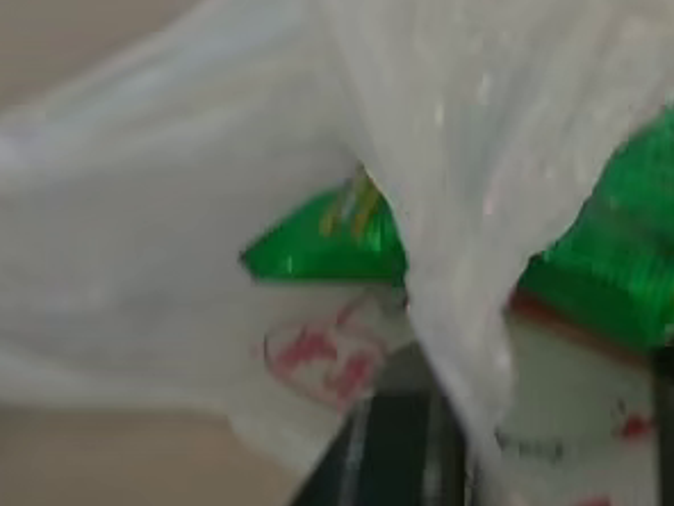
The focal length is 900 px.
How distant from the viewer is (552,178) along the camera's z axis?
0.10 m

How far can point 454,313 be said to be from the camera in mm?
84

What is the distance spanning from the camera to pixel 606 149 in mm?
106

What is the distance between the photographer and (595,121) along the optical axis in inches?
4.17
